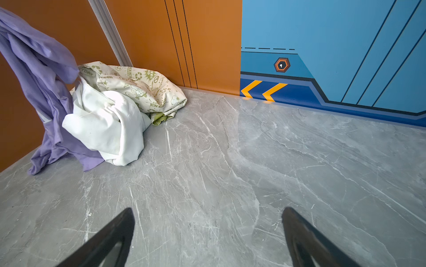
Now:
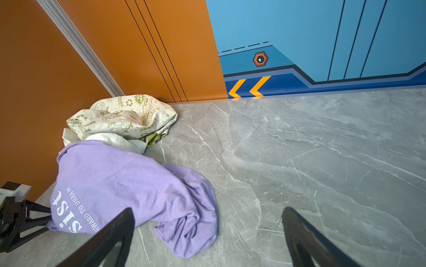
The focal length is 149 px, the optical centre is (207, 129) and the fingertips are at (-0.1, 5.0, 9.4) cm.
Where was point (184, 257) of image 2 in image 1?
[179, 239]
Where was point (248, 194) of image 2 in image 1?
[249, 193]
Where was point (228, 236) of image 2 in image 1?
[224, 228]
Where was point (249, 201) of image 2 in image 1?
[249, 200]
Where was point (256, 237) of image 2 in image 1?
[251, 235]
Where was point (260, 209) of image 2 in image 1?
[259, 210]
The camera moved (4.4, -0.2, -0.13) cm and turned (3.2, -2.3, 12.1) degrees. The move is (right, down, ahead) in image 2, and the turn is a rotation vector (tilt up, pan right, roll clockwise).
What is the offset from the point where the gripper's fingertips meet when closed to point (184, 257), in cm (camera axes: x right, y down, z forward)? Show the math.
Match in image 1: (179, 239)
Lens distortion: small
Corrected for the turn = (179, 239) rotated by (-3.2, 2.3, -12.1) degrees = (209, 255)
Parallax in x = 209 − 184 = 25 px
Pixels from centre = 209 − 207 = 2 px
Depth = (focal length × move right − pixels from centre × move ahead) ÷ parallax = (149 × 4.4 − 2 × (-0.13)) ÷ 25 = (655.6 − (-0.26)) ÷ 25 = 655.86 ÷ 25 = 26.2 cm
Right of the camera ≈ -4.1 cm
Down from the camera ≈ 21.0 cm
From the fingertips = (right, down, depth) − fingertips = (-4.1, 21.0, 26.2) − (-0.1, 5.0, 9.4) = (-4.0, 16.0, 16.8) cm
Would closing now pinch that exact spot? no
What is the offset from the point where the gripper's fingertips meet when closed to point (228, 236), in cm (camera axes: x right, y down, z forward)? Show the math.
Match in image 1: (224, 228)
Lens distortion: small
Corrected for the turn = (224, 228) rotated by (-3.2, 2.3, -12.1) degrees = (253, 235)
Parallax in x = 253 − 228 = 25 px
Pixels from centre = 253 − 207 = 46 px
Depth = (focal length × move right − pixels from centre × move ahead) ÷ parallax = (149 × 4.4 − 46 × (-0.13)) ÷ 25 = (655.6 − (-5.98)) ÷ 25 = 661.58 ÷ 25 = 26.5 cm
Right of the camera ≈ 3.6 cm
Down from the camera ≈ 17.8 cm
From the fingertips = (right, down, depth) − fingertips = (3.6, 17.8, 26.5) − (-0.1, 5.0, 9.4) = (3.7, 12.8, 17.1) cm
Would closing now pinch that exact spot? no
